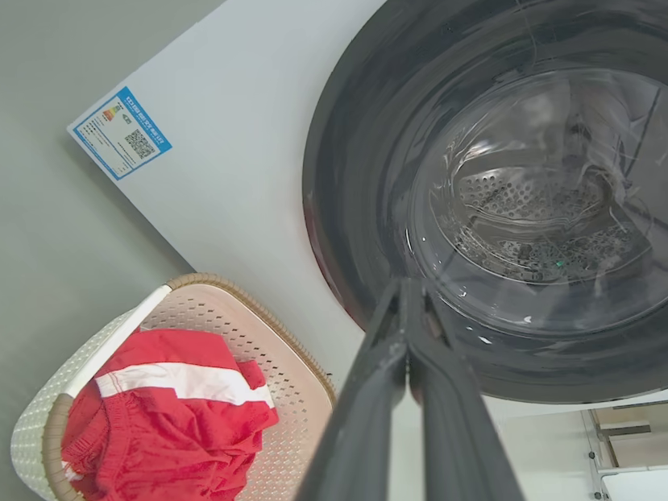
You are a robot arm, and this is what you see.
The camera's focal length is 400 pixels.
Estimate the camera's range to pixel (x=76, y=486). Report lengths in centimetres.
The camera is 36.0 centimetres from pixel (x=76, y=486).
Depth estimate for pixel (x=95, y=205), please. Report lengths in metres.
Approximately 0.504 metres.
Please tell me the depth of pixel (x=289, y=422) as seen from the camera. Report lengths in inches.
Looks like 20.9 inches.
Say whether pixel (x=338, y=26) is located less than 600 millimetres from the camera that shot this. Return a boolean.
true
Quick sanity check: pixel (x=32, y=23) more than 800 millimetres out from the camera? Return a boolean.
false
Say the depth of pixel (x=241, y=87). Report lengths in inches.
That's 14.6 inches.
